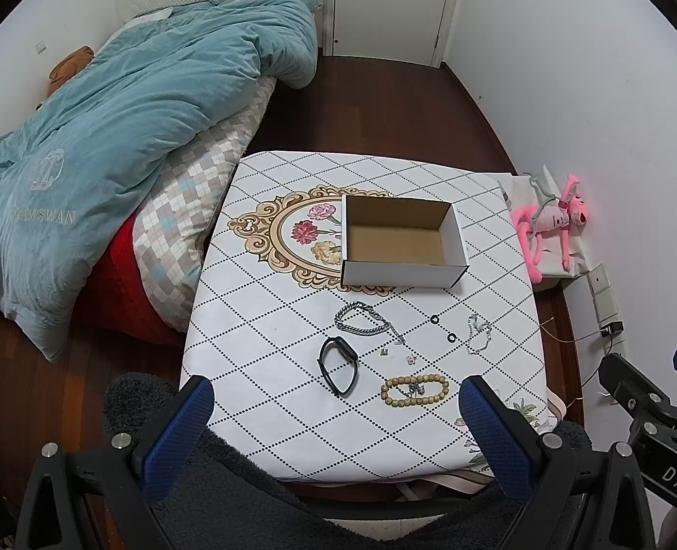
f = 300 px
From the look of it, the teal duvet located at <114, 131> is 36.4 cm from the camera.
Measured from the camera, the table located at <284, 300> is 42.7 cm away.
From where the picture was taken, the surface at <499, 408> is about 7.9 cm away.
From the viewpoint of this photo, the open empty cardboard box located at <400, 247> is 48.0 cm away.
Of the surface at <389, 268> and the surface at <569, 139>, the one sitting further away is the surface at <569, 139>.
Between the surface at <359, 387> and the surface at <106, 286>, the lens is nearest to the surface at <359, 387>.
